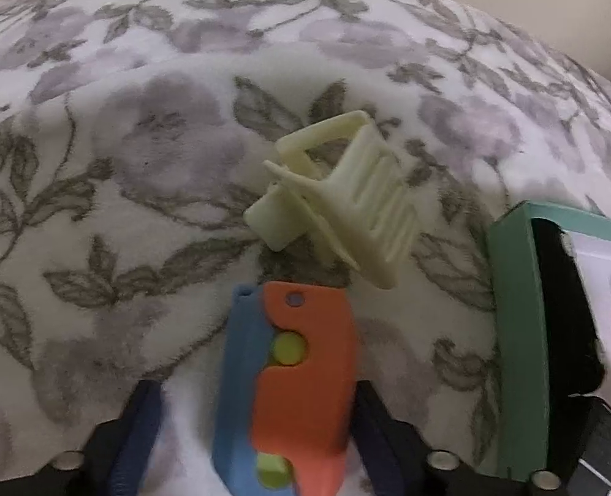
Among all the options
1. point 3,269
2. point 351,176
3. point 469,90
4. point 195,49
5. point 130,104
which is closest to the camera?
point 351,176

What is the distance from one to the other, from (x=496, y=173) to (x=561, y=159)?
70 millimetres

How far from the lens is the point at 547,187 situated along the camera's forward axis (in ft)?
0.597

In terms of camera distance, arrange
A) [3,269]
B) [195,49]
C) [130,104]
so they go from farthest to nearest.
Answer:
[195,49] > [130,104] > [3,269]

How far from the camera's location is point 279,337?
10.9 cm

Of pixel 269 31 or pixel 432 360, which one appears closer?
pixel 432 360

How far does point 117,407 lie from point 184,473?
3.3 centimetres

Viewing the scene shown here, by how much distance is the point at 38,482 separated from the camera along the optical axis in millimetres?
53

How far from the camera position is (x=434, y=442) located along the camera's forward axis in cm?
12.2

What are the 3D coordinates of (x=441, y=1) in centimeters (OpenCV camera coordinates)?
(11.8, -20.3, 24.6)

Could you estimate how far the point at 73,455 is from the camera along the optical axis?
0.210ft

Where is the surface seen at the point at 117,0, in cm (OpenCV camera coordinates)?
(-11.9, -17.6, 19.5)

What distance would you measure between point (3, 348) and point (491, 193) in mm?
227

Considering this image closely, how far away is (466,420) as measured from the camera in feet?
0.418

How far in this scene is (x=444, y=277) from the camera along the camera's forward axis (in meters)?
0.148

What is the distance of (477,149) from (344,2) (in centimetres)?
13.4

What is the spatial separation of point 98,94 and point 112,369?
0.430ft

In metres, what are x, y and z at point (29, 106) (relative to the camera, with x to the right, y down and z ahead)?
(-0.144, -0.083, 0.153)

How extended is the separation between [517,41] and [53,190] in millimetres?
344

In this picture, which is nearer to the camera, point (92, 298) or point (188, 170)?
point (92, 298)

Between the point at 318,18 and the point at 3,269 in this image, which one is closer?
the point at 3,269

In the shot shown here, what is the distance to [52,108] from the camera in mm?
146

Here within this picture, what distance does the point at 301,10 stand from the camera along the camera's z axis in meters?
0.205
